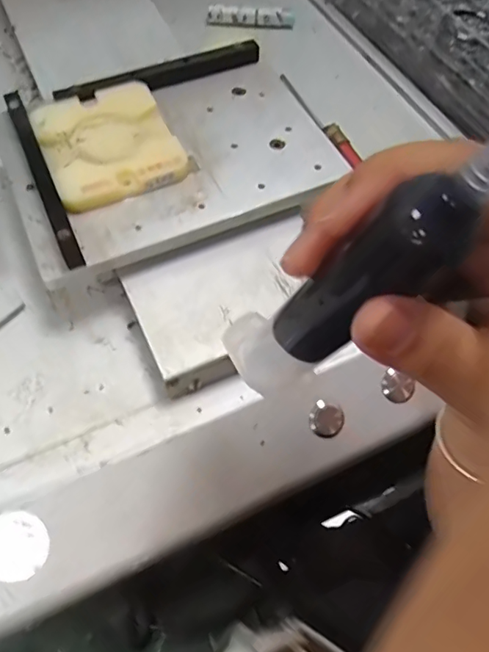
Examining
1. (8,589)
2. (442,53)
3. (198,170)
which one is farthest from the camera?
(442,53)

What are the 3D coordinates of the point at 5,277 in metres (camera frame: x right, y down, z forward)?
(-0.152, -0.031, 0.323)

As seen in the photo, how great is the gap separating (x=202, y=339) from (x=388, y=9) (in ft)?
1.198

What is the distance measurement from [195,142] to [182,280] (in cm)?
9.9

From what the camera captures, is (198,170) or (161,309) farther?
(198,170)

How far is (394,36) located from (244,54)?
0.514 ft

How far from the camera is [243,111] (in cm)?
34.9

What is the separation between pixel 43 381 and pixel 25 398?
13mm

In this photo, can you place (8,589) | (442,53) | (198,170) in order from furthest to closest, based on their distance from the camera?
1. (442,53)
2. (198,170)
3. (8,589)

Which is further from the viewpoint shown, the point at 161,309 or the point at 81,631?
the point at 81,631

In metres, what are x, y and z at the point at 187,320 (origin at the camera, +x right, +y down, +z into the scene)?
(-0.032, -0.003, 0.284)

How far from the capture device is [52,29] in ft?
1.413

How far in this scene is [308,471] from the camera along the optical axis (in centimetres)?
27.9

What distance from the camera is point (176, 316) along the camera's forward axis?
0.936 feet

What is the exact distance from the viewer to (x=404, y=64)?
0.441m

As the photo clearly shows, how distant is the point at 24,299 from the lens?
0.316 metres

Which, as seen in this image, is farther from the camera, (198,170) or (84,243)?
(198,170)

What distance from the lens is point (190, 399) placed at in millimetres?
283

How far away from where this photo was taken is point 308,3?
497 millimetres

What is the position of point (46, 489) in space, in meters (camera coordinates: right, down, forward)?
(-0.100, 0.083, 0.258)

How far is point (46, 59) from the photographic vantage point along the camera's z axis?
408 millimetres

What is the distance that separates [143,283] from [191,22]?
32.9 cm

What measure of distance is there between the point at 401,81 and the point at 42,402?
0.381 m
